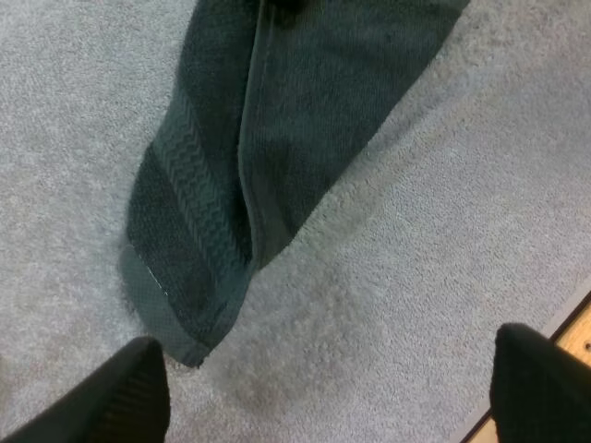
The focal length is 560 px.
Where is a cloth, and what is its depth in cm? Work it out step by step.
Location: (283, 92)
Edges: (177, 74), (329, 186)
Apparent size = √((329 - 177)² + (186 - 74)²) = 189 px
Physical size ≈ 10.9 cm
Depth = focal length × physical size / apparent size = 560 × 10.9 / 189 = 32.3 cm
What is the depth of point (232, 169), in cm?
31.5
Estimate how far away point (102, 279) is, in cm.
30.1
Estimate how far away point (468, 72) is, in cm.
37.6
